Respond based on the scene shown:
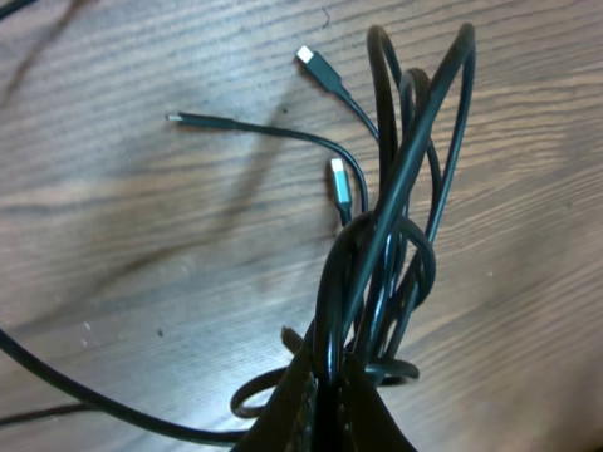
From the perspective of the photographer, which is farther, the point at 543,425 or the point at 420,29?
the point at 543,425

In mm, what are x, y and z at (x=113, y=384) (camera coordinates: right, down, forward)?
(-117, 100, 264)

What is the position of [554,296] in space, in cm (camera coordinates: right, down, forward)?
(21.9, 6.2, 33.6)

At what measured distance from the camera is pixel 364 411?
0.210ft

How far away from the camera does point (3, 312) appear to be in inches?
9.54

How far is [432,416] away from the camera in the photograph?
0.33 metres

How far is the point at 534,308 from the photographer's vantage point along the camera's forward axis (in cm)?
33.4

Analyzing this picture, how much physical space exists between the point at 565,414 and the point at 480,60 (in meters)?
0.34

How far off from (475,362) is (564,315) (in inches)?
3.76

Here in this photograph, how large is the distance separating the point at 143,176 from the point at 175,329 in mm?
98

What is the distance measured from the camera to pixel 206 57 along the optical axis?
0.24m

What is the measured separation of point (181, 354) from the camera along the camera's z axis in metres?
0.27

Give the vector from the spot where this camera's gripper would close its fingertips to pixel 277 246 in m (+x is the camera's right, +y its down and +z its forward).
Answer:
(-0.022, -0.020, 0.176)

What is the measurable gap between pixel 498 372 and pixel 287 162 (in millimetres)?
254

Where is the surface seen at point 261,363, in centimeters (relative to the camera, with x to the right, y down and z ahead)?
(-2.7, 9.5, 28.5)

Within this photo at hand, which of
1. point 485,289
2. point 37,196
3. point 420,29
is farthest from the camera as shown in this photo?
point 485,289

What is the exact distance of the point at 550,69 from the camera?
0.29 meters

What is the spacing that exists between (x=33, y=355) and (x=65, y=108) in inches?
5.69

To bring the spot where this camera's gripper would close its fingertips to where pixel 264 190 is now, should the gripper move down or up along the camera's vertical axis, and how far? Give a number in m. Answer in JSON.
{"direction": "up", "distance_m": 0.057}

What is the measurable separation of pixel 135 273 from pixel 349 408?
8.56 inches

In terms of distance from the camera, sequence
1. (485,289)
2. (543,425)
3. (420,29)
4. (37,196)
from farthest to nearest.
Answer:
(543,425) > (485,289) > (420,29) > (37,196)

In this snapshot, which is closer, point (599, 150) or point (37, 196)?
point (37, 196)

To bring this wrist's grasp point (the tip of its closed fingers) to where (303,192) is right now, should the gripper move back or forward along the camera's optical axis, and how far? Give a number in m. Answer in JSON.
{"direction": "forward", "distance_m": 0.173}

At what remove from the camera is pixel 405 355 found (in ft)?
1.02

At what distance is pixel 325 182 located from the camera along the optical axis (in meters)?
0.27

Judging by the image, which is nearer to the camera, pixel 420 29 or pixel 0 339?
pixel 0 339

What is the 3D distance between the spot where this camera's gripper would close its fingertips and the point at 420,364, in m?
0.25
